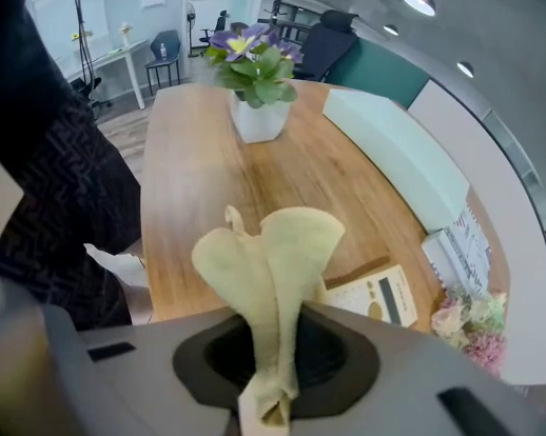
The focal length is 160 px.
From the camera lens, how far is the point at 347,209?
0.19 metres

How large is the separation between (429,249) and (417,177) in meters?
0.12

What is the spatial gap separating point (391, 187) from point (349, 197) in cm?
10.5

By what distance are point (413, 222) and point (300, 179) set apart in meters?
0.20

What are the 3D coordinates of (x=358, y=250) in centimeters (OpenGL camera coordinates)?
(10.0, -3.8, -16.9)

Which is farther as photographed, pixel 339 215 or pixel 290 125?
pixel 290 125

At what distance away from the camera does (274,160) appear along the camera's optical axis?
8.52 inches

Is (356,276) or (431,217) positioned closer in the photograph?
(356,276)

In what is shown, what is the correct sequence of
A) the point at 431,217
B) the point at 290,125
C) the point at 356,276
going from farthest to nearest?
the point at 290,125, the point at 431,217, the point at 356,276

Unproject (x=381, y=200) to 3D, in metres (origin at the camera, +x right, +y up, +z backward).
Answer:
(0.165, 0.027, -0.213)

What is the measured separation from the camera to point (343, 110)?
27.1 cm

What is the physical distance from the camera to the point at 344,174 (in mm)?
226

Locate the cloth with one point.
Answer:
(270, 252)

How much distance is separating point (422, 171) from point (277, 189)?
0.23 m

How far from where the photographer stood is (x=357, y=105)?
25.7 cm

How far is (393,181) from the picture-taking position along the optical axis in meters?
0.23

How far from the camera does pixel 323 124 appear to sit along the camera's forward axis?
11.38 inches

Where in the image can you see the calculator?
(383, 297)

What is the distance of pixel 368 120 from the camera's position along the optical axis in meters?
0.24
